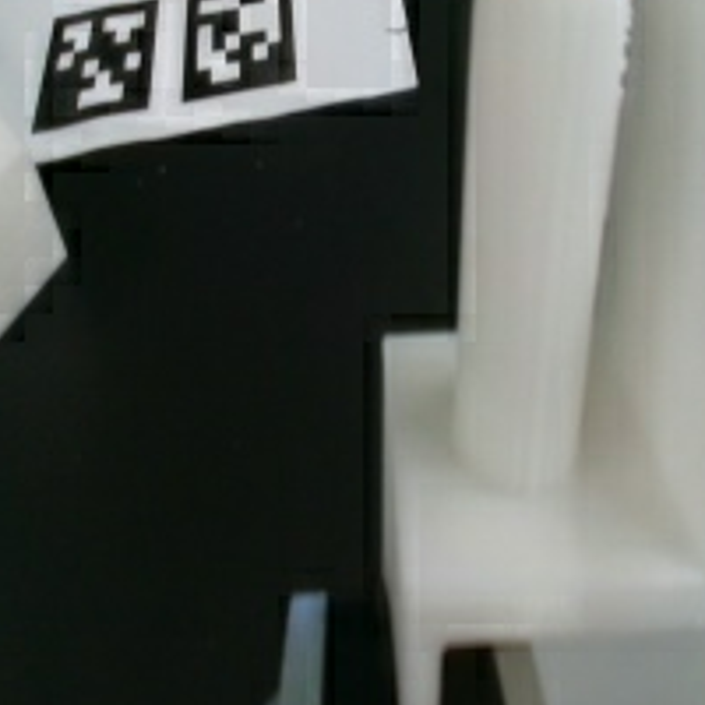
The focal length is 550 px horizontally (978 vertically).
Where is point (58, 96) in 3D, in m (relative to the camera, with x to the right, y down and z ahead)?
(-0.125, -0.061, 0.240)

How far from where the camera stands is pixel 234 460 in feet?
0.56

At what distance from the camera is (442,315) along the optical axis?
18.7 centimetres

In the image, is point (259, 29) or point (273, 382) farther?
point (259, 29)

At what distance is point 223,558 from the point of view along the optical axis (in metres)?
0.16

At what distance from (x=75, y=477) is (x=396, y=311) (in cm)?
10.4

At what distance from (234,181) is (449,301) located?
0.09 meters

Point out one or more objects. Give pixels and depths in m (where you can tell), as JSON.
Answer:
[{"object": "black table", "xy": [216, 371], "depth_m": 0.183}, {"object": "marker board", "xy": [216, 37], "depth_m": 0.249}, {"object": "flat slab", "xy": [692, 530]}, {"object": "partly built chair", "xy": [551, 442]}, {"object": "long rounded bar", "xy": [551, 160]}]

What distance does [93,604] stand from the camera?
15.7 centimetres

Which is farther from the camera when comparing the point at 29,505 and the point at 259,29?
the point at 259,29

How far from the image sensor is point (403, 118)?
0.22m

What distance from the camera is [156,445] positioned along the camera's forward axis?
0.17 metres

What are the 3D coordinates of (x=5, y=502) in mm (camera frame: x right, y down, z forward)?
(-103, 25, 170)

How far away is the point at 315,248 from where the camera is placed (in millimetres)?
200

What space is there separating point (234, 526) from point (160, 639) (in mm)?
25

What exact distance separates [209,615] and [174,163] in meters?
0.11

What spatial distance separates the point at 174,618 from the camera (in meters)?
0.15
